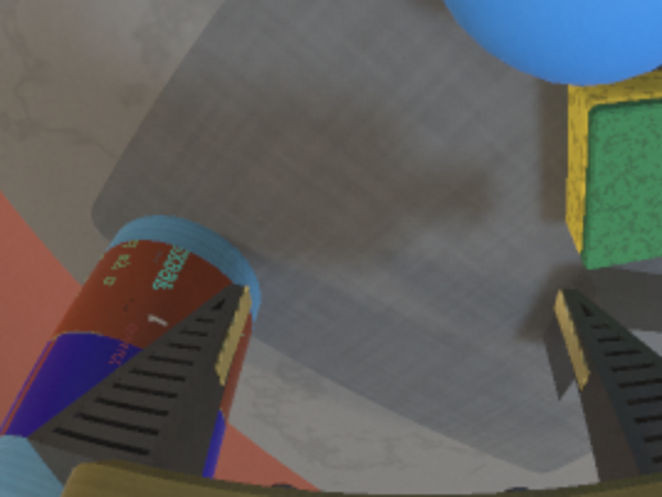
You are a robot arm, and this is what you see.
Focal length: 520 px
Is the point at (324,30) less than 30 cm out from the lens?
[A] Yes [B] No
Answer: A
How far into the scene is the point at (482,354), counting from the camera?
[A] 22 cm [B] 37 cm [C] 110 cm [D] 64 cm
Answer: A
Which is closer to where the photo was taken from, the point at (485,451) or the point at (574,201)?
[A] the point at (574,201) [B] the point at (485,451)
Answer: A
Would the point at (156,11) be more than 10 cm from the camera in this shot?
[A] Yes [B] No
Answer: A
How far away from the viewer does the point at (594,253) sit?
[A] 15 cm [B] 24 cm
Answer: A
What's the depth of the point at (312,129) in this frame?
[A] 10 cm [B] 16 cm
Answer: B
